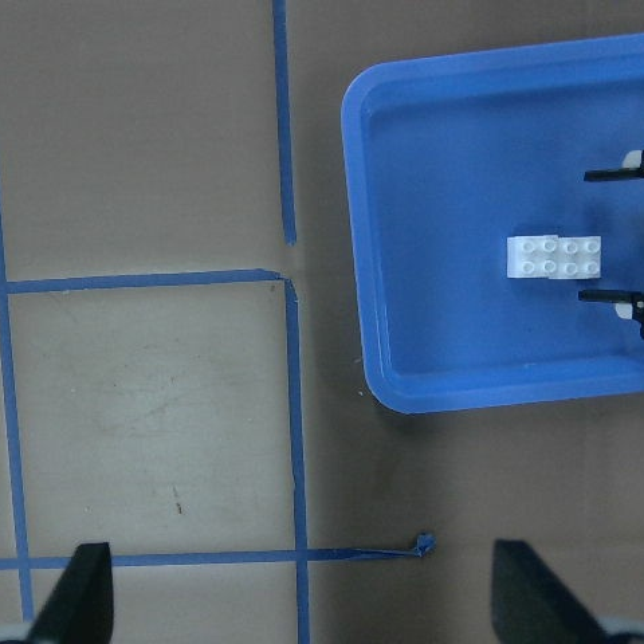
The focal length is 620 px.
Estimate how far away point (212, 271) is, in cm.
51.5
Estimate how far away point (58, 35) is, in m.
0.502
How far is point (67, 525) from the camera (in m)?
0.540
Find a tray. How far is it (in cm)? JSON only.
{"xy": [494, 397], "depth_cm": 48.4}
